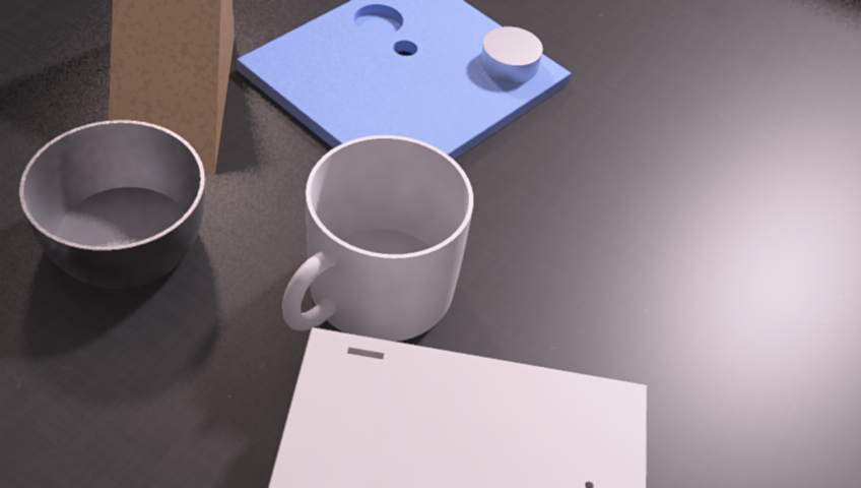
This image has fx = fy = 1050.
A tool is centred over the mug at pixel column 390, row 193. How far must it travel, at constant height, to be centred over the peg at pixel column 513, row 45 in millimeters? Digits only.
225
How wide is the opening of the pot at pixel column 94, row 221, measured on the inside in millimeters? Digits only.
101
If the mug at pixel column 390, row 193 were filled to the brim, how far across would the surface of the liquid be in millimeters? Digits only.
89
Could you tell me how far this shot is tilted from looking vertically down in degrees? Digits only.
41
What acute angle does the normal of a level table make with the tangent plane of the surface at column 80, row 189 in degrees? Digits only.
24
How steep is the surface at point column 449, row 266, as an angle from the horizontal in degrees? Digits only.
89
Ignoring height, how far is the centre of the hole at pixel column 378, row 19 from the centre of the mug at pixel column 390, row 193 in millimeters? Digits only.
249
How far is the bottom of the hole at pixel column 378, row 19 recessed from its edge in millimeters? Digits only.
8
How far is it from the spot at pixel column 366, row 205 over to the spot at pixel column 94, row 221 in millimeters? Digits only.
170
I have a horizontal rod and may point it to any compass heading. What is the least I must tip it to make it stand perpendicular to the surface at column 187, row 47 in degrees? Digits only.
49
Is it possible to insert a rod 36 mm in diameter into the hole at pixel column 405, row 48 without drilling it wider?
no
